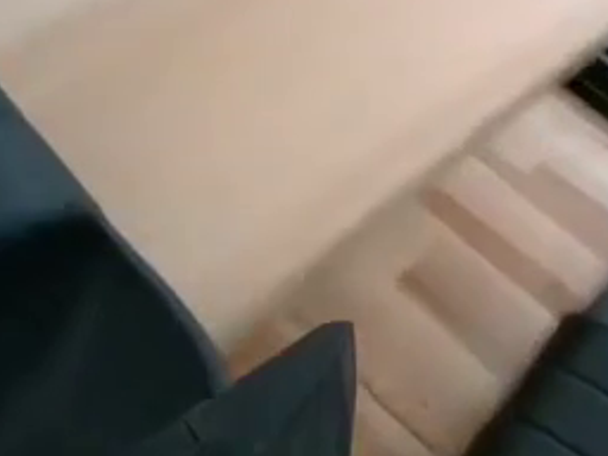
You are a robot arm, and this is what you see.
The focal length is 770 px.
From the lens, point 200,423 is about 7.6 centimeters away.
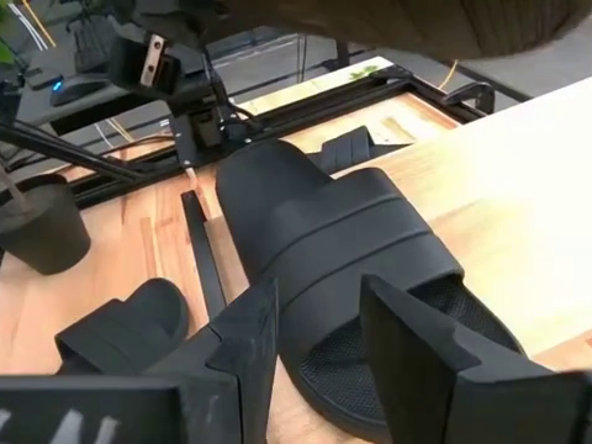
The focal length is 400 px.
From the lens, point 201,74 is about 57.3 centimeters away.
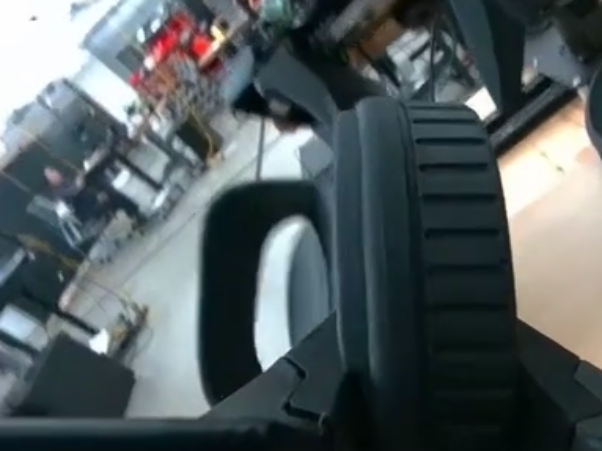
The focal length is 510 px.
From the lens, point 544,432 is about 6.1 centimeters away.
